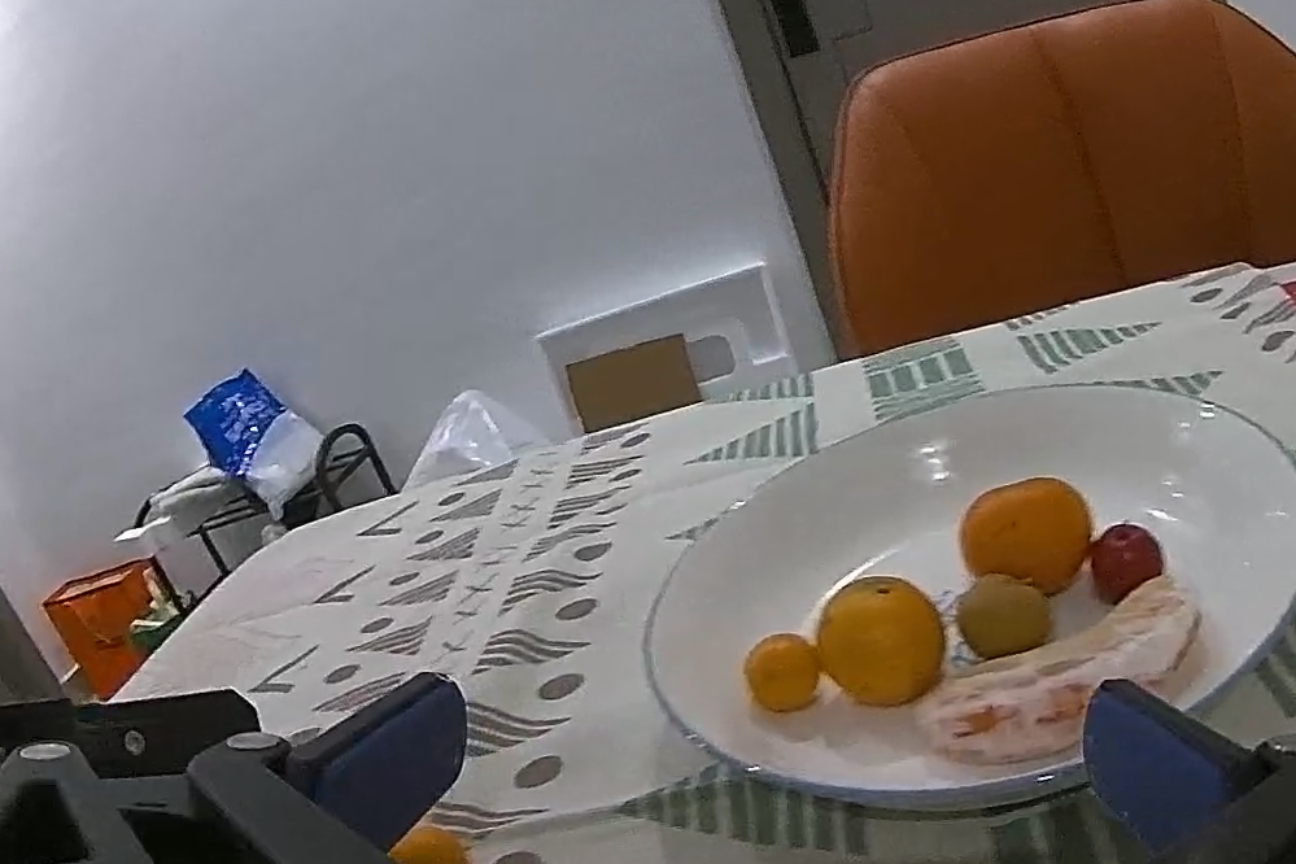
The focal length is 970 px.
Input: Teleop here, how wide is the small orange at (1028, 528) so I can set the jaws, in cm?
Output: 4.1 cm
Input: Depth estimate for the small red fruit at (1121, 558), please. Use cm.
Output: 28.3 cm
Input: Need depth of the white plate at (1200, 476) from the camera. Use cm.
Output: 29.6 cm
